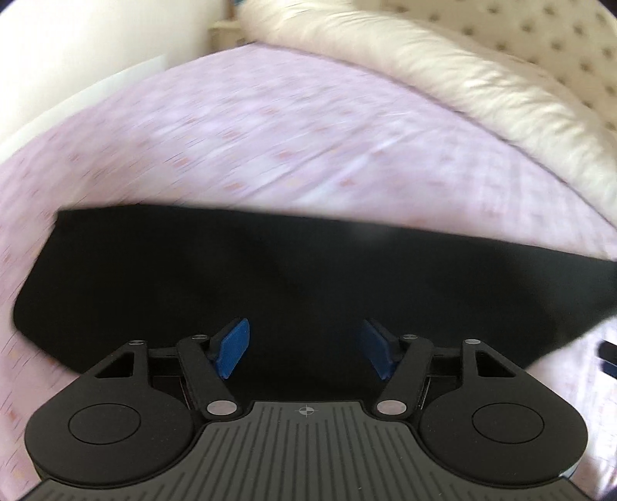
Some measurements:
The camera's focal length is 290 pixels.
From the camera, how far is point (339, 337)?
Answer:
199 millimeters
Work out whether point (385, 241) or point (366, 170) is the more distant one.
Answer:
point (366, 170)
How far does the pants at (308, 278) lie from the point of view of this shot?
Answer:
222 millimeters
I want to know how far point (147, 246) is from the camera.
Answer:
217 millimeters
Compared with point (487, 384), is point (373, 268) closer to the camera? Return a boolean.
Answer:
false
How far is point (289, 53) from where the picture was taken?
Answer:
625 millimeters
